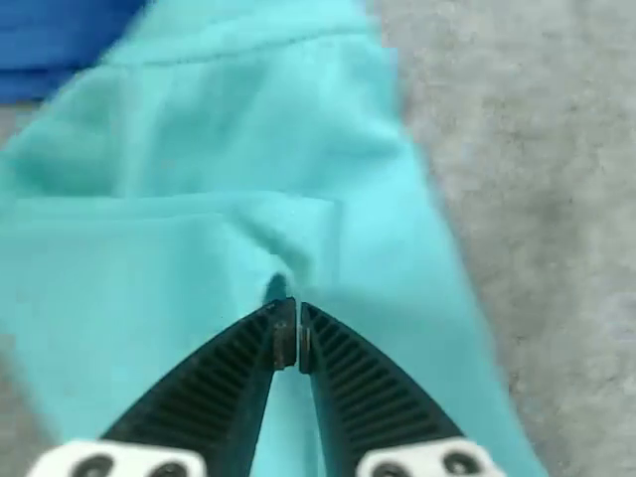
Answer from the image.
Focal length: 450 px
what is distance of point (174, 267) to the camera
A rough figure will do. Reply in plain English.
From the lens, point (174, 267) is about 13 cm away.
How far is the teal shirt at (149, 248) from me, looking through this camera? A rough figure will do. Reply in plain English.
The depth of the teal shirt at (149, 248) is 13 cm.
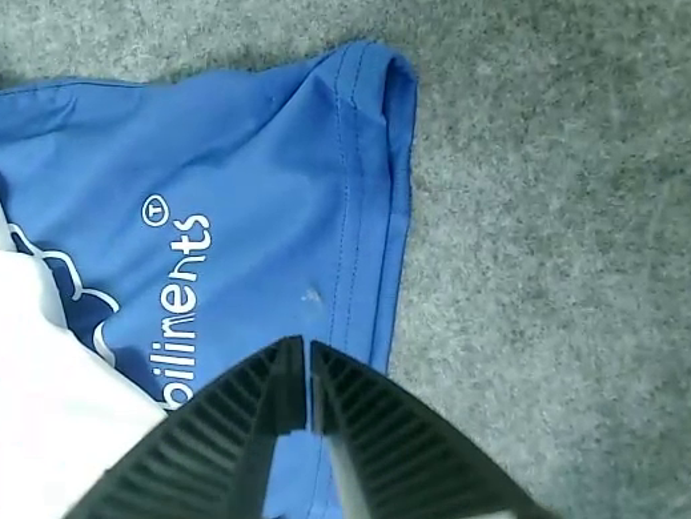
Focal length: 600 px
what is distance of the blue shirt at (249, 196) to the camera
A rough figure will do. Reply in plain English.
From the lens, the blue shirt at (249, 196) is about 22 cm away.
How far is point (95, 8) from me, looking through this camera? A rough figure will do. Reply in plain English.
The depth of point (95, 8) is 23 cm.
